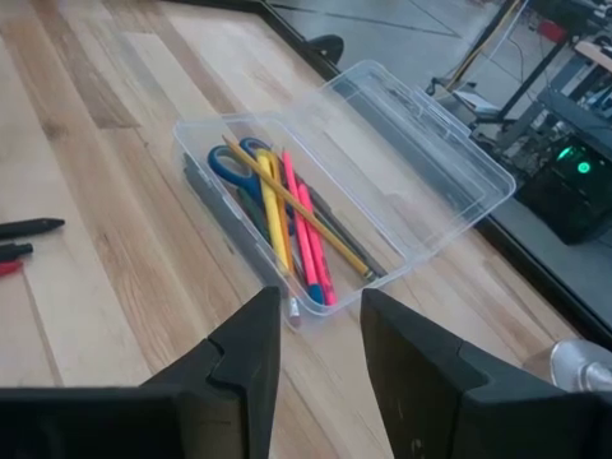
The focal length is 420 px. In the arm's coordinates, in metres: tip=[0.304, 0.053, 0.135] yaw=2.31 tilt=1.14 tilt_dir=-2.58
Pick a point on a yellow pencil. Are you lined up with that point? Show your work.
Yellow pencil: at (272, 209)
Spot straight below the gripper: (191, 457)
Error right in the picture ≈ 0.037 m
Error up in the picture ≈ 0.191 m
Picture right, in the arm's axes = (cos(yaw), sin(yaw)) = (cos(2.31), sin(2.31)) = (-0.674, 0.739)
Picture up, in the arm's axes = (-sin(yaw), cos(yaw)) = (-0.739, -0.674)
Move = error right · picture right + error up · picture up = 0.037 · (-0.674, 0.739) + 0.191 · (-0.739, -0.674) = (-0.166, -0.101) m
Target = tip + move = (0.304, 0.053) + (-0.166, -0.101) = (0.138, -0.048) m
Length of the move = √((-0.166)² + (-0.101)²) = 0.194 m
Lined up (within 0.02 m)? 0.194 ≥ 0.02, so no
